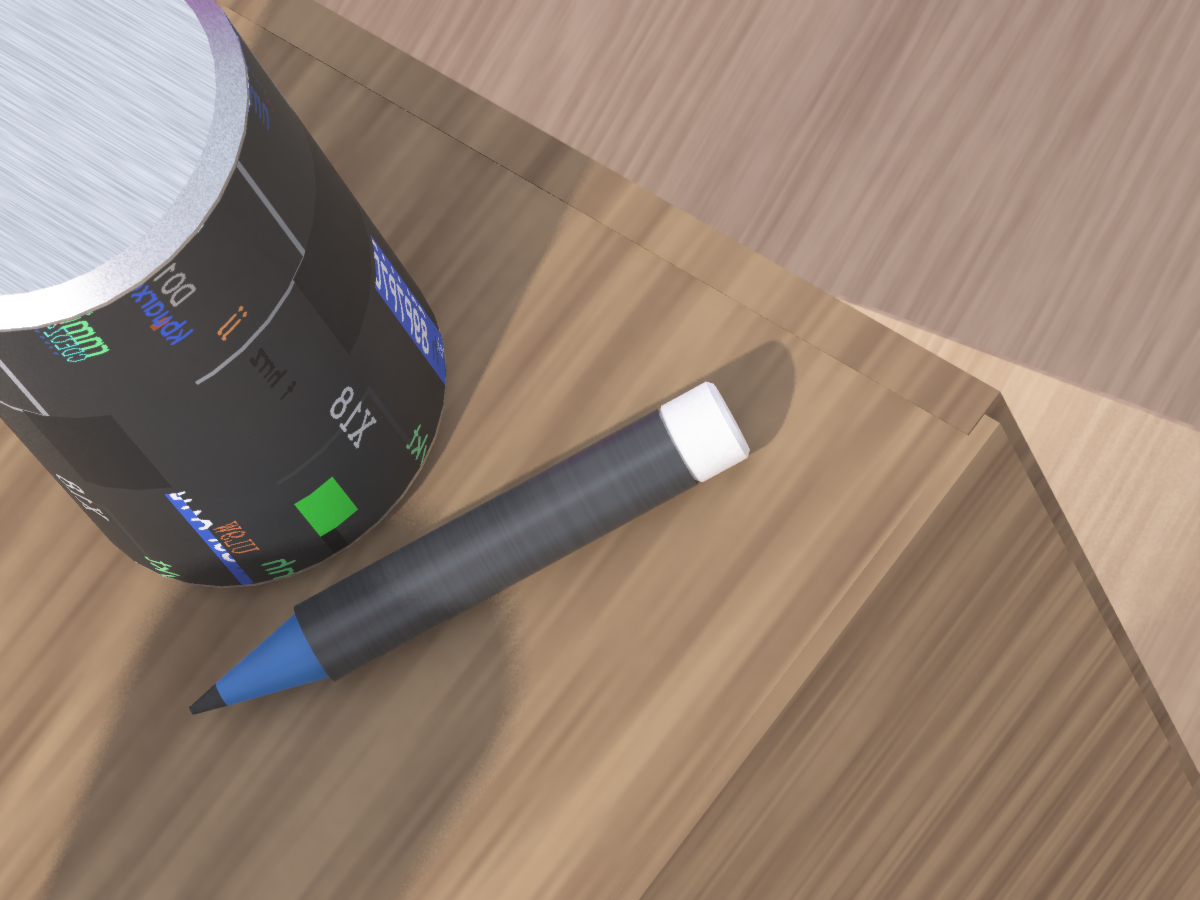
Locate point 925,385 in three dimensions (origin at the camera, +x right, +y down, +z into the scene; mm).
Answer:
(58, -12, 912)

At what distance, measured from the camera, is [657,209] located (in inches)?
37.26

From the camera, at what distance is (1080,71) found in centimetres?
244.9

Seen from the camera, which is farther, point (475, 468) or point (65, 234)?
point (475, 468)

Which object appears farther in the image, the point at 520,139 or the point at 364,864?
the point at 520,139

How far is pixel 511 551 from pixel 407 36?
1.690 meters

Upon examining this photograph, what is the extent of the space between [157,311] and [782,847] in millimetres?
156

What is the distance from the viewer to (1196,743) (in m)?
1.398

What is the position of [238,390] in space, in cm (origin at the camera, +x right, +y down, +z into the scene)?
(-6.2, -1.0, 87.9)

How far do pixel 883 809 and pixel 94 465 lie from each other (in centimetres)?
16.1

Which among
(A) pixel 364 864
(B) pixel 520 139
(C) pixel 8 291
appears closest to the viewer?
(C) pixel 8 291

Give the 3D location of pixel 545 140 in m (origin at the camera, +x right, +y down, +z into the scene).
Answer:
(-0.010, -0.058, 0.961)

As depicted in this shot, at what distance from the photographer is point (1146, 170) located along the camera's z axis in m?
2.412

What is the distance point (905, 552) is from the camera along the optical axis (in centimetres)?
90.0

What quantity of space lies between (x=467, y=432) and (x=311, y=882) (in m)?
0.090

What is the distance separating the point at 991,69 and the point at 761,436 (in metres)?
1.565

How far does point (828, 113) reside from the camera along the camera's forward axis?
8.143 feet

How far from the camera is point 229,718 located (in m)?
0.926

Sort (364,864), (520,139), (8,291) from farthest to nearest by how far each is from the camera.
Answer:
(520,139), (364,864), (8,291)

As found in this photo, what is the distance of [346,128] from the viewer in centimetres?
97.7

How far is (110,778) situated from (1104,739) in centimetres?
20.2

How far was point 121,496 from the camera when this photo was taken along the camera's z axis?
0.904m
